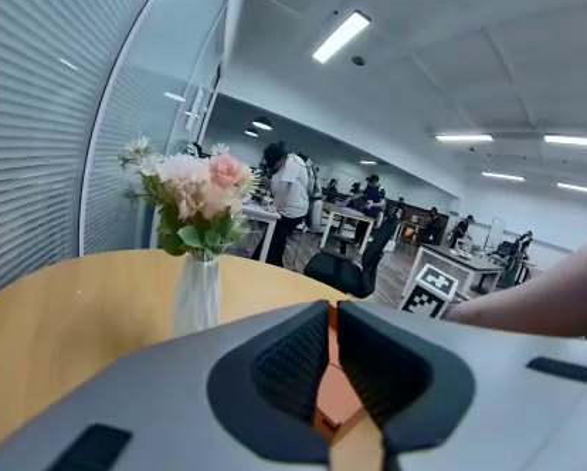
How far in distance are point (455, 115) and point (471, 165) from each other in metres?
2.264

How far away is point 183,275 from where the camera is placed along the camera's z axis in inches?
11.40

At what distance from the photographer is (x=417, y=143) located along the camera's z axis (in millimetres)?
4738

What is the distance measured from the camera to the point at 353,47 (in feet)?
9.208

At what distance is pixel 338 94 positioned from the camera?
3.781 m

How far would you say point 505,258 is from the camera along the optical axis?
117.49 inches

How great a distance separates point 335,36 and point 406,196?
4300 millimetres

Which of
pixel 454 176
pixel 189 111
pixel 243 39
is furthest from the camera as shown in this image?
pixel 454 176

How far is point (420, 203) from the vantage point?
4.951 meters

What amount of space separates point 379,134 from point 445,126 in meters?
2.023

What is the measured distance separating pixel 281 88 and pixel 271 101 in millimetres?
326

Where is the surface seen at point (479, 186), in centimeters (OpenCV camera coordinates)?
(532.0, -123.6, 467.0)

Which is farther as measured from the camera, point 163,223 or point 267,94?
point 267,94

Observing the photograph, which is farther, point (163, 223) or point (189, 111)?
point (189, 111)

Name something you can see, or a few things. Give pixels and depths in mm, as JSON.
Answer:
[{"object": "vase", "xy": [197, 290], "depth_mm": 289}]

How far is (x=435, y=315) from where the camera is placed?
11.16 inches

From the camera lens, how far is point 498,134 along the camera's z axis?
314.8cm

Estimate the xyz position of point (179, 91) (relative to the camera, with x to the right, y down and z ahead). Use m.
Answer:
(-0.860, -0.991, 1.264)
